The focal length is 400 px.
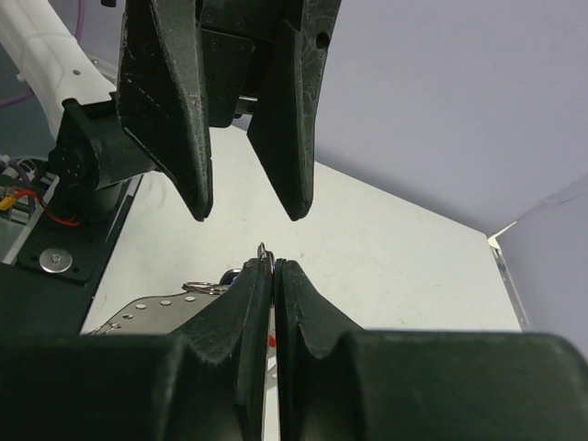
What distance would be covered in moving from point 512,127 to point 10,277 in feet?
2.48

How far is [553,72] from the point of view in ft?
2.03

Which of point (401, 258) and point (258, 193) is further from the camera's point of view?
point (401, 258)

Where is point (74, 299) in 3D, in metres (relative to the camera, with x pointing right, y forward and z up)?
(-0.217, 0.385, -0.079)

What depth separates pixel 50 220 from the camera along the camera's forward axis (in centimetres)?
41.6

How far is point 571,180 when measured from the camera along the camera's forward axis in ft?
2.57

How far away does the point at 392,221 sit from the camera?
2.440ft

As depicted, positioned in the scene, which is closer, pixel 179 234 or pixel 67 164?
pixel 67 164

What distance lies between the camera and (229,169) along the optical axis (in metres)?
0.61

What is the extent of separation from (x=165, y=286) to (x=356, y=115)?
43.5 centimetres

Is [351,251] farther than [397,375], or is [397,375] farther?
[351,251]

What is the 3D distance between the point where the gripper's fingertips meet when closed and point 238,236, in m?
0.40

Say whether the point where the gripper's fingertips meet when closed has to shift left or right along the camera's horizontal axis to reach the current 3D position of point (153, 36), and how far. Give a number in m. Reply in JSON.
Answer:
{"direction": "left", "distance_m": 0.048}

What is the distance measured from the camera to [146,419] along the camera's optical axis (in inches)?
1.26

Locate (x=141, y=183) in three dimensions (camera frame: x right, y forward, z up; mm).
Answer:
(-199, 514, 49)

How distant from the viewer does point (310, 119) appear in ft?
0.56

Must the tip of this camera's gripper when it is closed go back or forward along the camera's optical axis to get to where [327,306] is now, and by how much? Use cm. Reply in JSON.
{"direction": "back", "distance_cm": 4.6}

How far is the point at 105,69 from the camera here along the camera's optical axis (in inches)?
24.24

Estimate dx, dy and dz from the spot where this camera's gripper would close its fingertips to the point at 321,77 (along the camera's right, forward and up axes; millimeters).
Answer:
(20, 27, 81)

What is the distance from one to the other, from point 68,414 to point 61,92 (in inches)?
15.74

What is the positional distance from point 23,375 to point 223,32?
0.588 feet

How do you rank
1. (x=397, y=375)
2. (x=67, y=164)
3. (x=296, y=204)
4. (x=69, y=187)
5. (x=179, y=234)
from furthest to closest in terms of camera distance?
(x=179, y=234)
(x=69, y=187)
(x=67, y=164)
(x=296, y=204)
(x=397, y=375)

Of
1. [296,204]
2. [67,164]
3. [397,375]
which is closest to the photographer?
[397,375]

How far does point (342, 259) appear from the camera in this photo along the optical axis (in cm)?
61.6

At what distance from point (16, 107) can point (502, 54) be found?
67.8 cm

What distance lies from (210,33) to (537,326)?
823 millimetres

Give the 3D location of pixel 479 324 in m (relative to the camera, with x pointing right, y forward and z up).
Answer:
(0.315, 0.687, -0.178)
